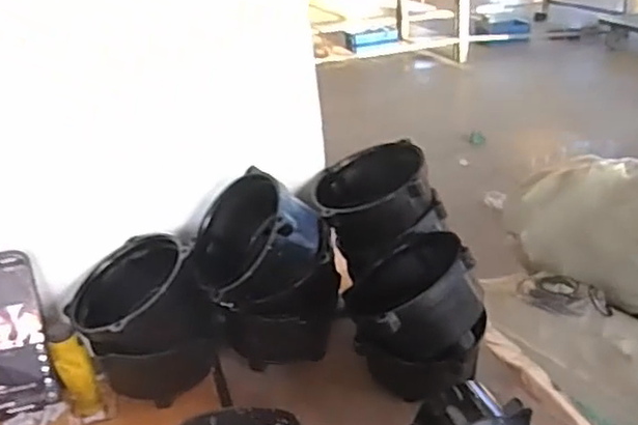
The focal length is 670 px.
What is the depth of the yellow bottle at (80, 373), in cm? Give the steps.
Opposite edges: (55, 323), (96, 421)
True size ≈ 10.4 cm
Size in pixels = √((96 - 55)² + (421 - 323)²) = 106 px
Distance = focal length × true size / size in pixels = 670 × 10.4 / 106 = 65.7 cm
